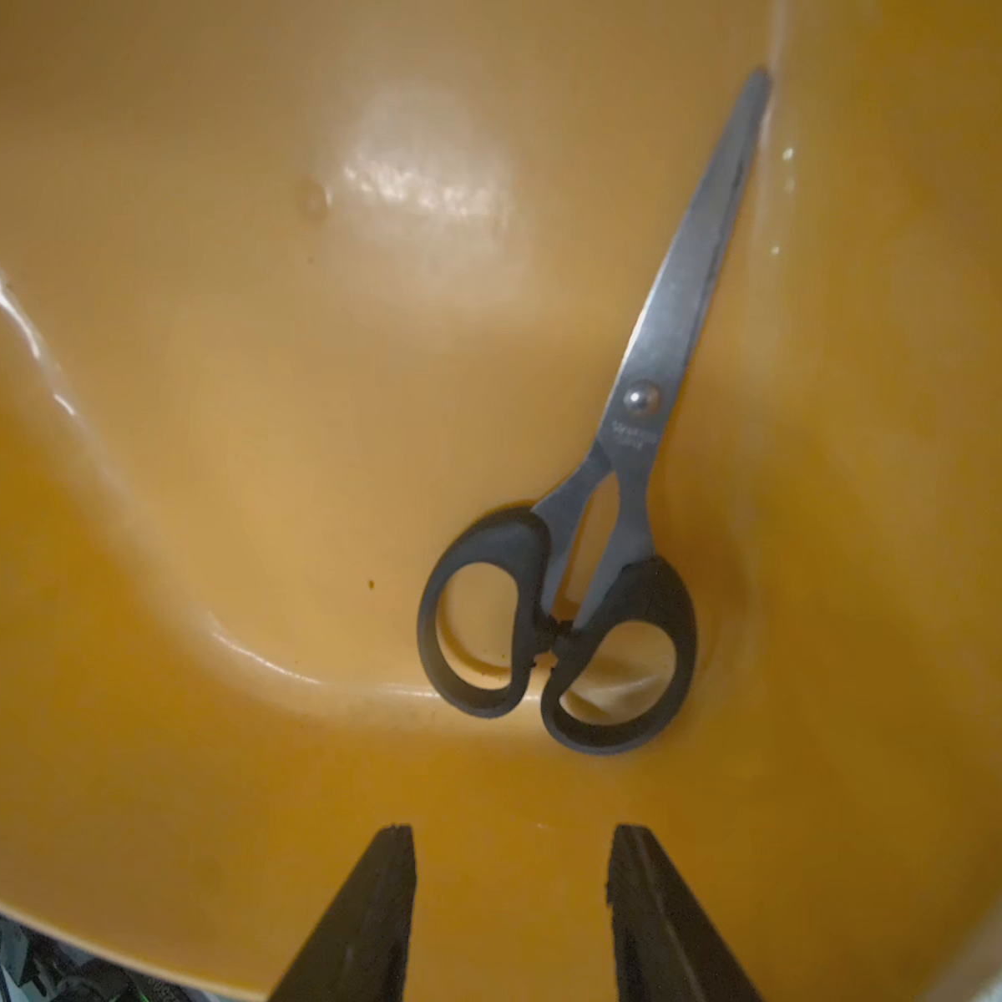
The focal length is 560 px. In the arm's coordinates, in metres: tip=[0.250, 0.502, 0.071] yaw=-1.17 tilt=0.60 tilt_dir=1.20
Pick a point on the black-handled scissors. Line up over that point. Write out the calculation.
Black-handled scissors: at (521, 537)
Where the gripper would land: (599, 737)
Gap right in the image ≈ -0.011 m
Gap up in the image ≈ 0.046 m
Image right, in the arm's axes = (cos(yaw), sin(yaw)) = (cos(-1.17), sin(-1.17)) = (0.390, -0.921)
Image up, in the arm's axes = (-sin(yaw), cos(yaw)) = (0.921, 0.390)
Move = gap right × image right + gap up × image up = -0.011 × (0.390, -0.921) + 0.046 × (0.921, 0.390) = (0.038, 0.028) m
New position = tip + move = (0.250, 0.502) + (0.038, 0.028) = (0.288, 0.530) m
Distance to move = √(0.038² + 0.028²) = 0.047 m
Lined up before the move (within 0.02 m)? 0.047 ≥ 0.02, so no
